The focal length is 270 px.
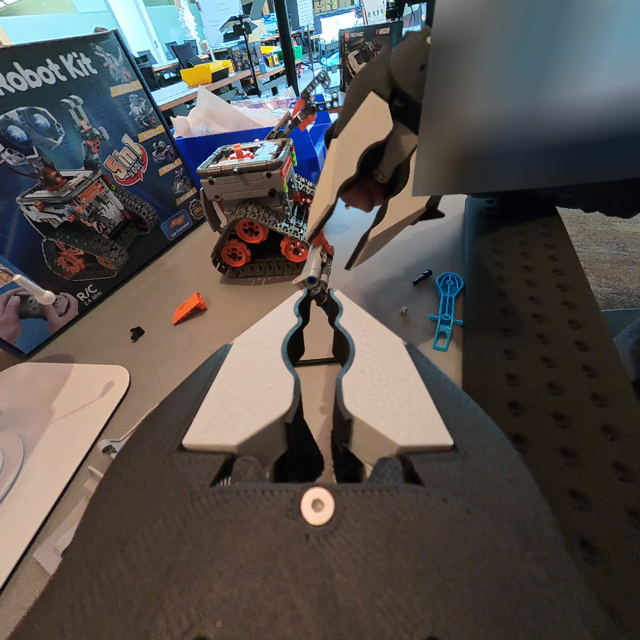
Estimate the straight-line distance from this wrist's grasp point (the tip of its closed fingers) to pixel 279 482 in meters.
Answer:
0.132

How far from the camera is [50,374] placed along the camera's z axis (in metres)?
0.273

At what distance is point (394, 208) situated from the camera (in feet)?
0.563

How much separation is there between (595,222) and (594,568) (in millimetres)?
2137

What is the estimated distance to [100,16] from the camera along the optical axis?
4.572 metres

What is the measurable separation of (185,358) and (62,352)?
0.154 m

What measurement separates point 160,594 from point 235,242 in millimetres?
322

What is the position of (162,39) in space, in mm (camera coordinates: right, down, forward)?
(-2799, -4990, 4782)

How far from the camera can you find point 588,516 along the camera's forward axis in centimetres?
13.4

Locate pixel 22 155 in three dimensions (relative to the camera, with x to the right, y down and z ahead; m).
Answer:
(-0.292, -0.162, 0.264)

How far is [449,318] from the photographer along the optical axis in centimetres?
23.4

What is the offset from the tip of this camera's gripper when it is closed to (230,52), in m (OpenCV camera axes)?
(-0.783, -2.326, 2.196)

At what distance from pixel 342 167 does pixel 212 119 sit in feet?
1.311

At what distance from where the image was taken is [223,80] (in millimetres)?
2112

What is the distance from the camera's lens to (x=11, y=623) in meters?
0.153

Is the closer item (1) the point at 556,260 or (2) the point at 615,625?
(2) the point at 615,625

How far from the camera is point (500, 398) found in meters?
0.179

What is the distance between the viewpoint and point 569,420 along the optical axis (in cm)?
16.4

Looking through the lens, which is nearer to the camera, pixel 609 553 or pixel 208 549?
pixel 208 549

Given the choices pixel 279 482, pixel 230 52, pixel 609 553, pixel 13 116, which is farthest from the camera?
pixel 230 52

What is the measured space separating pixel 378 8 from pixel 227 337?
90.06 inches

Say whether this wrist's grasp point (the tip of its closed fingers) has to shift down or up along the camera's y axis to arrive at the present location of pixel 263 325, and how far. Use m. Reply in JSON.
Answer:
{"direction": "down", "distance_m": 0.018}

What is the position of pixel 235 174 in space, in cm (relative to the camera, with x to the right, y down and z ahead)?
(-8.9, -15.2, 28.1)

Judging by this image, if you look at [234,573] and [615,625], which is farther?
[615,625]

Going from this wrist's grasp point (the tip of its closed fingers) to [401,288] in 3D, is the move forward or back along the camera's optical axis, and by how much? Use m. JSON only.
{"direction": "forward", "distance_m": 0.138}

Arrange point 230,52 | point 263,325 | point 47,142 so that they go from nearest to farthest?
point 263,325 → point 47,142 → point 230,52

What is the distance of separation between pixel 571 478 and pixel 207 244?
17.81 inches
